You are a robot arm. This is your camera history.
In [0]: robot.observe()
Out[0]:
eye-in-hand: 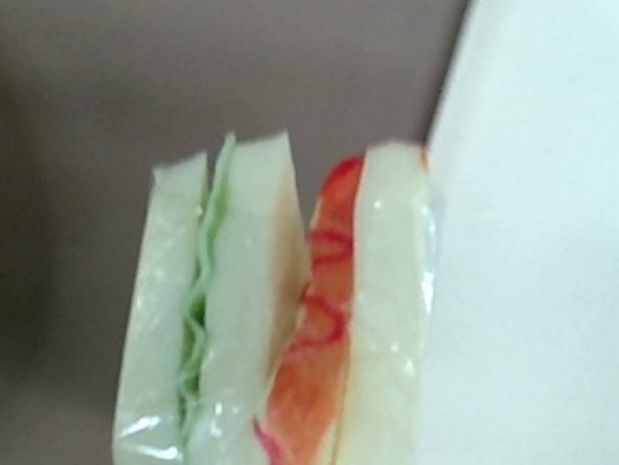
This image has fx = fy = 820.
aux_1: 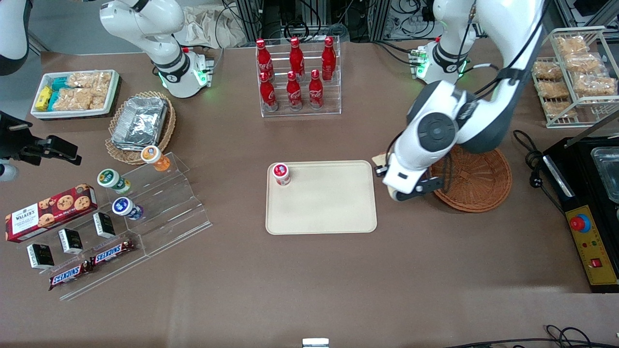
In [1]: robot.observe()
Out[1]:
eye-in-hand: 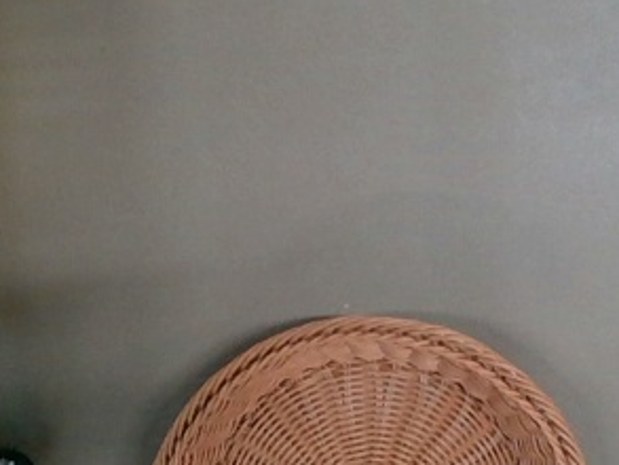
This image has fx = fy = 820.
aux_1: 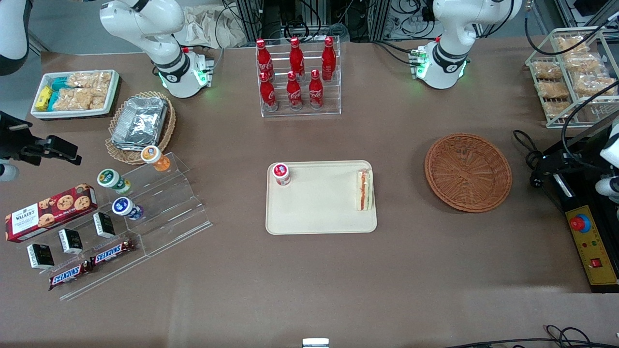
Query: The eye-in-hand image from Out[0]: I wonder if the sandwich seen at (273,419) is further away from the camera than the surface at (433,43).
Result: No
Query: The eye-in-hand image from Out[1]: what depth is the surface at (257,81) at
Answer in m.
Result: 0.555 meters
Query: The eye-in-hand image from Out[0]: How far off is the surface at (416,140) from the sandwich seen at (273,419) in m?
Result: 0.241 meters
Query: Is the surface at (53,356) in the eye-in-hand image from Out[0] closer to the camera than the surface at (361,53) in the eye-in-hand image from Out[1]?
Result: Yes
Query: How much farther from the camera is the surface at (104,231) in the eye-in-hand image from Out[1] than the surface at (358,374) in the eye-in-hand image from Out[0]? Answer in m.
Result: 0.454 meters
